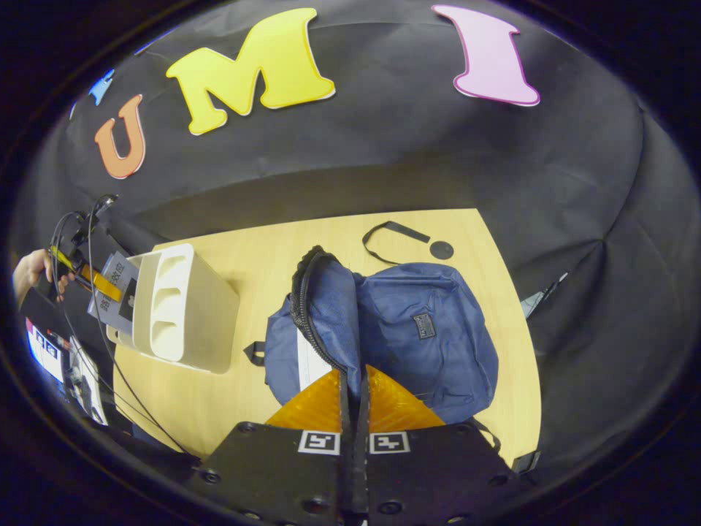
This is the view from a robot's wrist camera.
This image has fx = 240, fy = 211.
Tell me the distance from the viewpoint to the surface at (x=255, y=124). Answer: around 16.8 inches
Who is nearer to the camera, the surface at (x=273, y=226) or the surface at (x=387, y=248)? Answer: the surface at (x=387, y=248)
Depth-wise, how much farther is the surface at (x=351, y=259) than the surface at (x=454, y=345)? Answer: around 7.8 inches
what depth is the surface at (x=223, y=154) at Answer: around 19.1 inches
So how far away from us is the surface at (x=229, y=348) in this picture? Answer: around 17.3 inches
